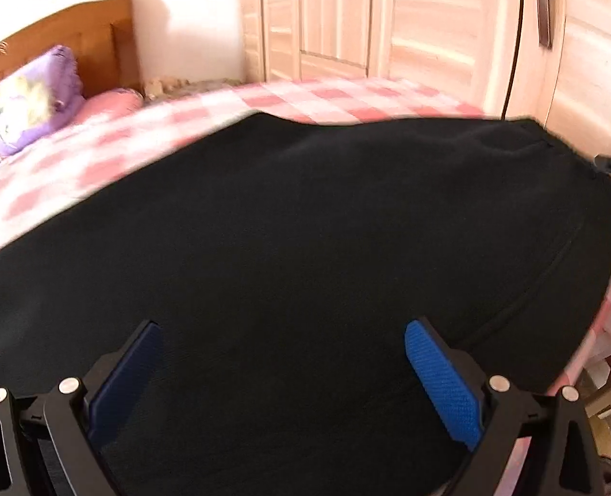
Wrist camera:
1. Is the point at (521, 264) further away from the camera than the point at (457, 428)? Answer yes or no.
yes
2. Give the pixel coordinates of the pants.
(286, 259)
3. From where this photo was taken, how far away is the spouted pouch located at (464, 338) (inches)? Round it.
not found
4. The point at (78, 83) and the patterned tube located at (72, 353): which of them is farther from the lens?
not found
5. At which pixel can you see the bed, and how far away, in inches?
(334, 97), 17 inches
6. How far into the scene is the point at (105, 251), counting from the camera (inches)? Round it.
6
